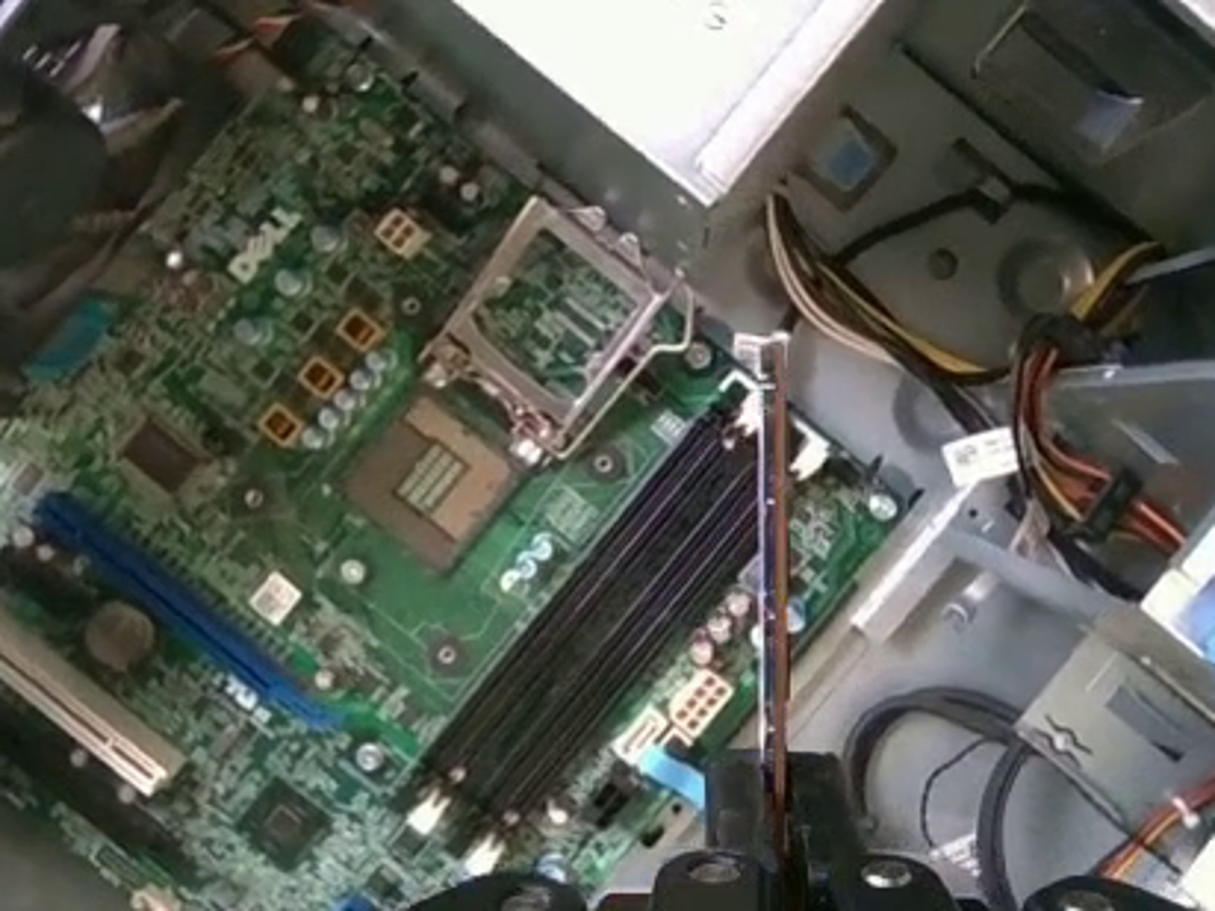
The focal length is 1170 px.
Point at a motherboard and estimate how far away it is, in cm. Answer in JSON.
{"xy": [328, 591], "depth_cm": 35.1}
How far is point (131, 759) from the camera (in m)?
0.337
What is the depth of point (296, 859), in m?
0.352
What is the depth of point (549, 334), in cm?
35.0
